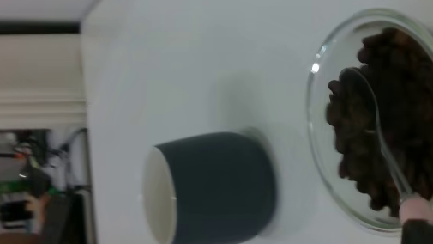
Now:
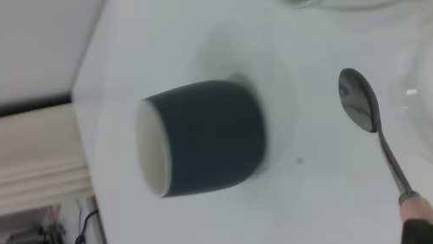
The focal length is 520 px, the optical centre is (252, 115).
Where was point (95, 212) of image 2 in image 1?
[84, 130]
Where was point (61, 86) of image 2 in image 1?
[70, 15]
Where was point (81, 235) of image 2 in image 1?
[67, 144]
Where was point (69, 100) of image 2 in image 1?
[78, 31]
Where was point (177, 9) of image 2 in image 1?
[211, 20]
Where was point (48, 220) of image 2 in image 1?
hidden
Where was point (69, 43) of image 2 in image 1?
out of view
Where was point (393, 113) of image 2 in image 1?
out of view
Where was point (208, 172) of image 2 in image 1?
[210, 234]
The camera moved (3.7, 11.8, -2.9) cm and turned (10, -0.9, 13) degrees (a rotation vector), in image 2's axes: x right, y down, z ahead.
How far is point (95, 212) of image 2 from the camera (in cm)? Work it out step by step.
In image 1: (84, 130)
Lens distortion: small
With the camera's turn undone = (84, 130) rotated by (-10, 0.9, -13) degrees = (107, 259)
Shift in y = 259 − 212 = 47 px
Pixels from centre = 259 − 115 = 144 px
Depth = (focal length × move down − pixels from centre × move ahead) ÷ shift = (520 × 11.8 − 144 × (-2.9)) ÷ 47 = (6136 − (-417.6)) ÷ 47 = 6553.6 ÷ 47 = 139.4 cm
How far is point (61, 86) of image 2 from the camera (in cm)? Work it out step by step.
In image 1: (70, 15)
Lens distortion: small
With the camera's turn undone = (70, 15) rotated by (-10, 0.9, -13) degrees = (74, 148)
Shift in y = 148 − 86 = 62 px
Pixels from centre = 148 − 115 = 33 px
Depth = (focal length × move down − pixels from centre × move ahead) ÷ shift = (520 × 11.8 − 33 × (-2.9)) ÷ 62 = (6136 − (-95.7)) ÷ 62 = 6231.7 ÷ 62 = 100.5 cm
